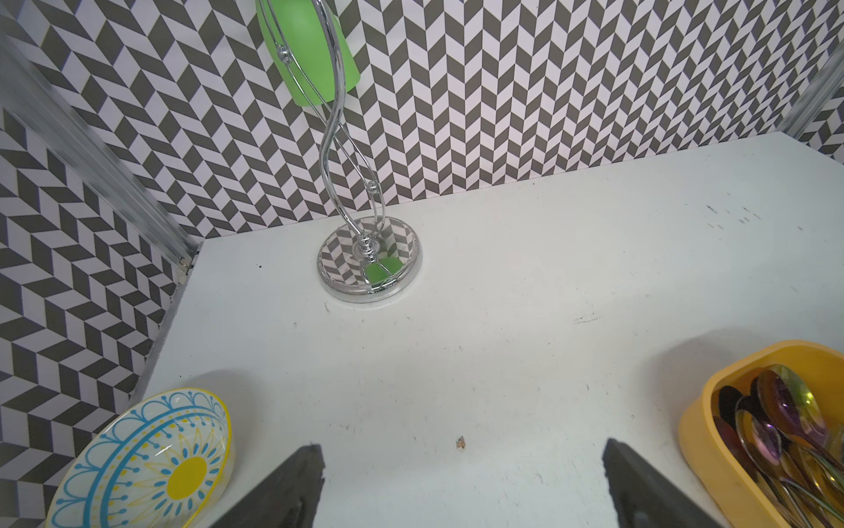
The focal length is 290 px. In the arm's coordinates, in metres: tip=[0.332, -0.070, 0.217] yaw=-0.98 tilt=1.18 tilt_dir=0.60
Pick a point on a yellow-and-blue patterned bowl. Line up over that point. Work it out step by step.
Yellow-and-blue patterned bowl: pixel (142, 461)
Where the gripper would land: (458, 518)
Error right in the image ≈ -0.286 m
Error up in the image ≈ 0.039 m
Image right, in the arm's axes = (cos(yaw), sin(yaw)) = (cos(-0.98), sin(-0.98)) = (0.557, -0.830)
Image up, in the arm's axes = (-sin(yaw), cos(yaw)) = (0.830, 0.557)
Move = error right × image right + error up × image up = -0.286 × (0.557, -0.830) + 0.039 × (0.830, 0.557) = (-0.127, 0.259) m
New position = tip + move = (0.332, -0.070) + (-0.127, 0.259) = (0.205, 0.189) m
Distance to move = √((-0.127)² + 0.259²) = 0.288 m
Lined up already (within 0.02 m)? 0.288 ≥ 0.02, so no
